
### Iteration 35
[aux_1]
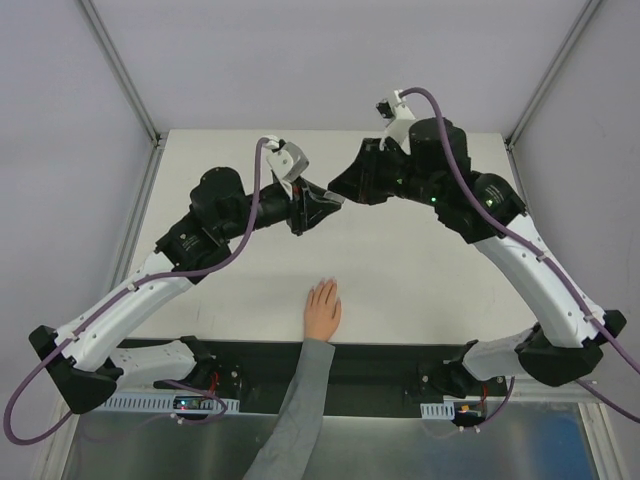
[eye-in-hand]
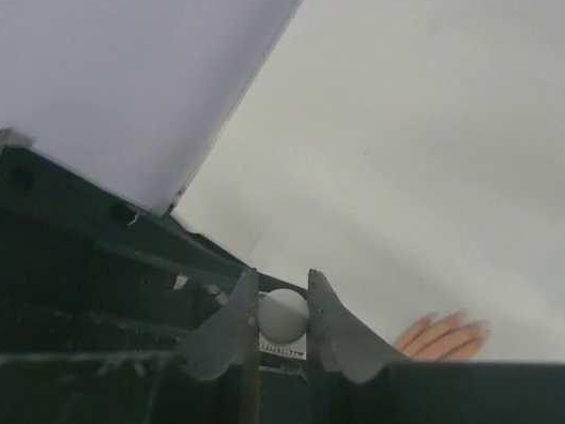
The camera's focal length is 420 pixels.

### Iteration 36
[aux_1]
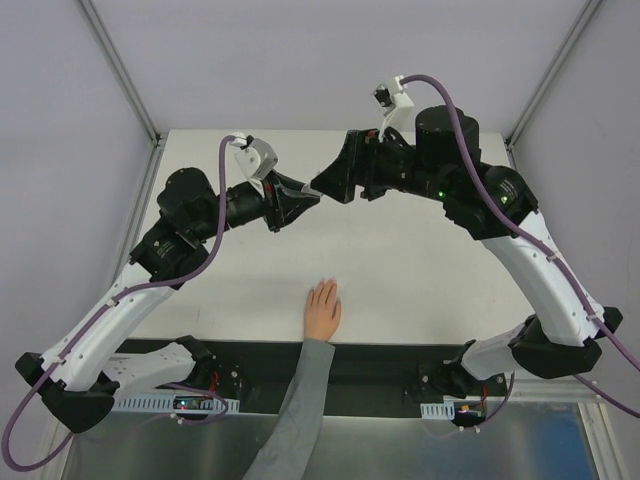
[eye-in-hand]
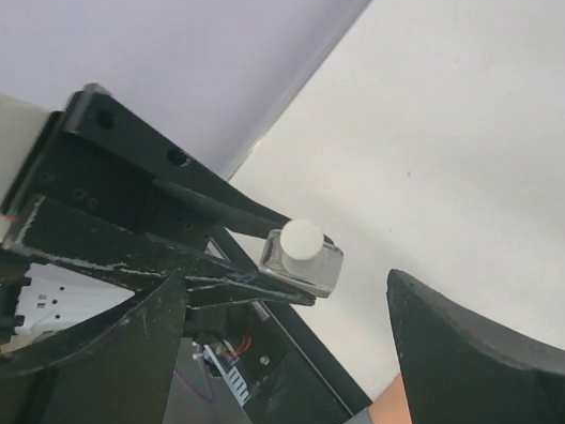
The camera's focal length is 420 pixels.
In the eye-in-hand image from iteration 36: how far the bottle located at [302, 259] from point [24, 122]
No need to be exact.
My estimate is 122 mm.
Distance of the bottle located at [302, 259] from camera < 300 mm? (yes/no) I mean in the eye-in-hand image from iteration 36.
yes
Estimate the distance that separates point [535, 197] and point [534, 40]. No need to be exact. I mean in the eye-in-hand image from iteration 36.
About 237 mm.
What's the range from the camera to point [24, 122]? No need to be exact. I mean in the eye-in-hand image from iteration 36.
166 mm.
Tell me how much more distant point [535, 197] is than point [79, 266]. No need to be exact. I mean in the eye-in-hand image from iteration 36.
Point [535, 197] is farther by 352 mm.
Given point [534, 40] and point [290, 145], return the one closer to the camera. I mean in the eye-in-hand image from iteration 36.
The closer one is point [534, 40].
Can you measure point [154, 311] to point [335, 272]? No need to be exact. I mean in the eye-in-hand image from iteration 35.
roughly 421 mm
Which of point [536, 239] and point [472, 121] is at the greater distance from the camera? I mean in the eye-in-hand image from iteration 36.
Point [472, 121] is the more distant one.
